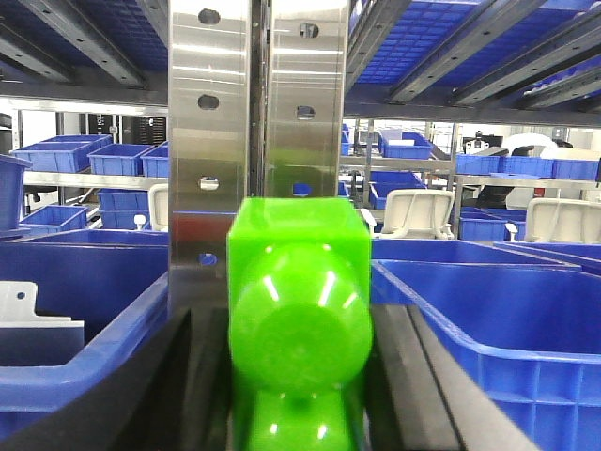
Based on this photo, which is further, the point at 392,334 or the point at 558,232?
the point at 558,232

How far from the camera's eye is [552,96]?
0.92 meters

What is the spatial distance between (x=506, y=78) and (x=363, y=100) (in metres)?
0.30

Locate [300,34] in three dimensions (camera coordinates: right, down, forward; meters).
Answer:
(0.007, -0.106, 0.290)

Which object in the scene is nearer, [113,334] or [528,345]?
[113,334]

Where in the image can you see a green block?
(299,283)

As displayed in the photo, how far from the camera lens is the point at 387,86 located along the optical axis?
100.3cm

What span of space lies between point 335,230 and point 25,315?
0.18 m

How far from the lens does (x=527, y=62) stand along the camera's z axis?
0.73m

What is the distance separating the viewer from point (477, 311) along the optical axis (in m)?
0.67

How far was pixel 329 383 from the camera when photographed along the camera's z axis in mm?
91

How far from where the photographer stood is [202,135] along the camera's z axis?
27.9 centimetres

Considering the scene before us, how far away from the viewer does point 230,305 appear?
0.10 metres

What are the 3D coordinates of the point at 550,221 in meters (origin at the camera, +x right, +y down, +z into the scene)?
(1.384, 0.089, 2.481)

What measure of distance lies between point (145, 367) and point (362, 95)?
983 millimetres

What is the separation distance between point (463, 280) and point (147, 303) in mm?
520

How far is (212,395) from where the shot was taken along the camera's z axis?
95mm

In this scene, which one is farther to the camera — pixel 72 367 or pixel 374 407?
pixel 72 367
